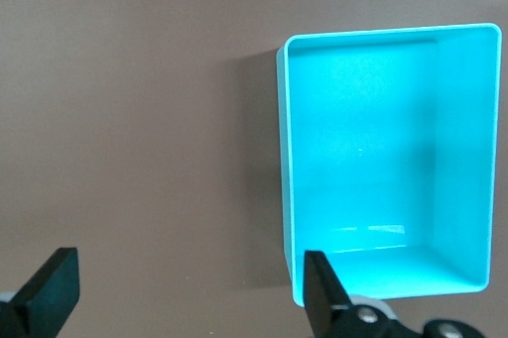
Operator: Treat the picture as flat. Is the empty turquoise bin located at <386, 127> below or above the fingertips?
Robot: above
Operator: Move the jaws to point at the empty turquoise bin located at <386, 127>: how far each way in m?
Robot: 0.245 metres right; 0.006 metres up
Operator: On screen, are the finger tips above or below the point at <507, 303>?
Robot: above
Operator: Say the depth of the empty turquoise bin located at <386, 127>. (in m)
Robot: 0.530 metres
